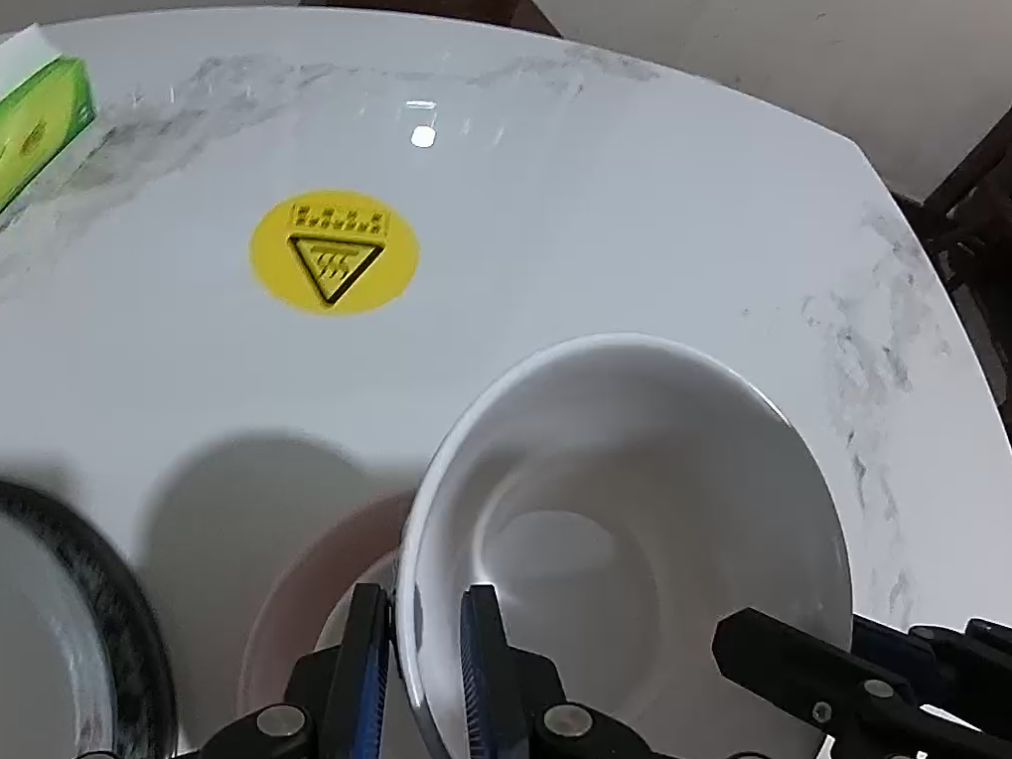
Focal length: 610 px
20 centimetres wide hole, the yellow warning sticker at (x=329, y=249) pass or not yes
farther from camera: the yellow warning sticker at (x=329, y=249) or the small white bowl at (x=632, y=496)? the yellow warning sticker
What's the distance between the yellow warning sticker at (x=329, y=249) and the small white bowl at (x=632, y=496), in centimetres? 24.8 centimetres
